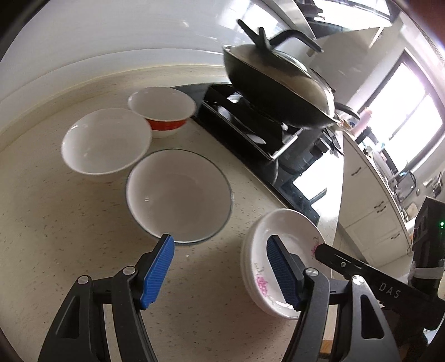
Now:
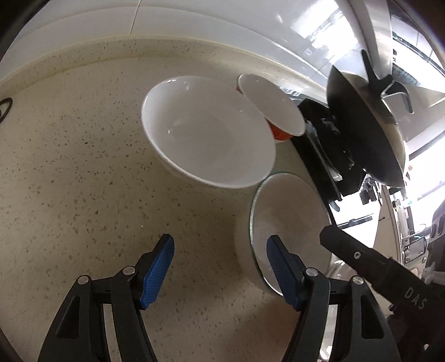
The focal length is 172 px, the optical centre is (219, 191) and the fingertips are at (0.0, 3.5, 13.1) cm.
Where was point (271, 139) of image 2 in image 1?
[148, 130]
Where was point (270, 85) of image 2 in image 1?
[161, 89]
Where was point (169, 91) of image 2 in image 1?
[76, 133]
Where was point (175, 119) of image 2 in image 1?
[86, 148]
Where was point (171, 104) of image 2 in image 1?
[80, 140]
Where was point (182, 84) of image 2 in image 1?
[82, 125]
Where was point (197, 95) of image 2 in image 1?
[98, 126]
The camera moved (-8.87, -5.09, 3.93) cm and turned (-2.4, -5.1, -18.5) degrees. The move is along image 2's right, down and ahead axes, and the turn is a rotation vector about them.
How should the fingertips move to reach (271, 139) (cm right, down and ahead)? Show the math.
Match in image 1: (148, 130)
Lens distortion: too large to triangulate
Depth ~ 14.4 cm
Right of the camera ~ 4.7 cm
Down from the camera ~ -4.6 cm
From the fingertips = (right, down, depth) - fingertips = (4.7, -4.6, 14.4) - (0.0, 3.5, 13.1) = (4.7, -8.1, 1.3) cm
Would the fingertips close on that exact spot? no
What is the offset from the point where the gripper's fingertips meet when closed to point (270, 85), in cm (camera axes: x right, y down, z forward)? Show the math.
Match in image 1: (161, 89)
Lens distortion: too large to triangulate
Depth ~ 20.6 cm
Right of the camera ~ 7.4 cm
Down from the camera ~ -15.2 cm
From the fingertips = (right, down, depth) - fingertips = (7.4, -15.2, 20.6) - (0.0, 3.5, 13.1) = (7.4, -18.7, 7.5) cm
Would the fingertips close on that exact spot? no
